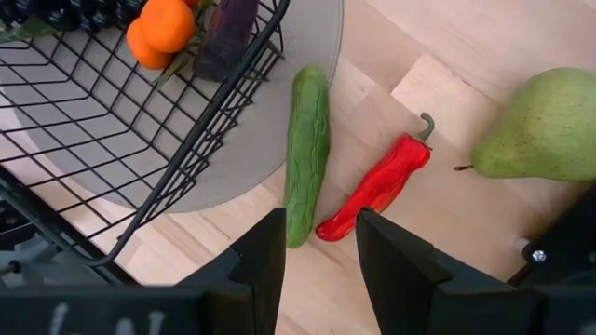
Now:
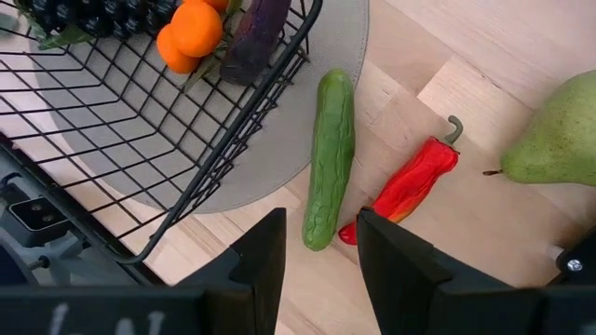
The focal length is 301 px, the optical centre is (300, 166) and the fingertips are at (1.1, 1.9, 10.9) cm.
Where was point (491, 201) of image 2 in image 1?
[462, 196]
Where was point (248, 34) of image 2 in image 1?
[219, 28]
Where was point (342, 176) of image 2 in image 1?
[317, 173]
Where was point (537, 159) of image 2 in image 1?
[504, 154]
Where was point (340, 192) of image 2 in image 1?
[315, 188]
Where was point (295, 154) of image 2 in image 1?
[272, 152]
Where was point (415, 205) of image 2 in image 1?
[390, 200]
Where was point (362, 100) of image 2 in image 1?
[337, 97]
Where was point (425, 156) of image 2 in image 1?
[399, 152]
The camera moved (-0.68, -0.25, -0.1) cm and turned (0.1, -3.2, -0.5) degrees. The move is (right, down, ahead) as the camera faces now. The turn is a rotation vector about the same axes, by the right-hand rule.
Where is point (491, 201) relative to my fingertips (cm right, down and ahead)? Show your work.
In image 1: (462, 196)
Lens distortion: small
Corrected for the turn = (462, 196) rotated by (-0.1, 3.2, 0.5) degrees = (484, 199)
Disparity in x = 484 - 491 = -7 px, too small to triangulate
Depth: about 26.5 cm
Right of the camera: about 17.0 cm
Down from the camera: about 3.2 cm
From the fingertips = (right, down, depth) - fingertips = (17.0, 3.2, 26.5) - (1.1, 1.9, 10.9) = (15.9, 1.3, 15.6) cm
Between the fingers? no
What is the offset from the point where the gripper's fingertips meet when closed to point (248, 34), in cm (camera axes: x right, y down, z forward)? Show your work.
In image 1: (219, 28)
Lens distortion: small
Corrected for the turn = (219, 28) rotated by (-0.1, 3.2, 0.5) degrees = (238, 30)
Disparity in x = 238 - 248 = -10 px
Pixels from centre = 238 - 300 = -62 px
Depth = (focal length * move right - pixels from centre * move ahead) / disparity = (301 * (-0.68) - (-62) * (-0.1)) / (-10) = (-204.68 - 6.2) / (-10) = -210.88 / (-10) = 21.1 cm
Right of the camera = (x - centre x) * depth / focal length = (248 - 300) * 21.1 / 301 = -3.6 cm
Down from the camera = (y - centre y) * depth / focal length = (34 - 166) * 21.1 / 301 = -9.3 cm
From the fingertips = (right, down, depth) - fingertips = (-3.6, -9.3, 21.1) - (1.1, 1.9, 10.9) = (-4.7, -11.2, 10.2) cm
Between the fingers? no
